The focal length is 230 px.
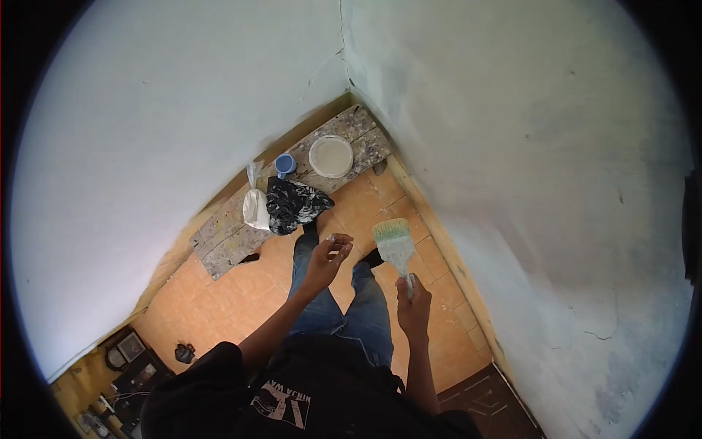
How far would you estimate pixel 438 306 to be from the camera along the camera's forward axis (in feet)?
4.712

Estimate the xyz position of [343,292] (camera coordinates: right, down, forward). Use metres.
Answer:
(-0.086, 0.435, 1.478)

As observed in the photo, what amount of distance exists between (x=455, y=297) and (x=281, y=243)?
4.068 ft

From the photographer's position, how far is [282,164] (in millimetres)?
798

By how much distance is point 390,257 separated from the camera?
42.7 cm

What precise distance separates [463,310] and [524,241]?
129.5cm

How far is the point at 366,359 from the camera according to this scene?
0.496 metres

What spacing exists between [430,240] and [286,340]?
3.598ft

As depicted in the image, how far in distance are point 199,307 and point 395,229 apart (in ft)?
6.236

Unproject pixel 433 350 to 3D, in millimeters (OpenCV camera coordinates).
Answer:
(602, 956, 1496)

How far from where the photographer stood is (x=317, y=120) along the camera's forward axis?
90.8 cm

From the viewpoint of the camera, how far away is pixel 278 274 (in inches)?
56.11

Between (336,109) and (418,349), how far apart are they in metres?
0.969

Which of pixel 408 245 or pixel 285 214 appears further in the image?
pixel 285 214

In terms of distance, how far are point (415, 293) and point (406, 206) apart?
94.8cm

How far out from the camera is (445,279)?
1391 millimetres

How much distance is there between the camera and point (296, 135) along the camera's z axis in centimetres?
92.8

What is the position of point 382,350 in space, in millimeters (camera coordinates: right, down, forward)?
(74, 350, 572)

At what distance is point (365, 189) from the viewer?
1.337 metres
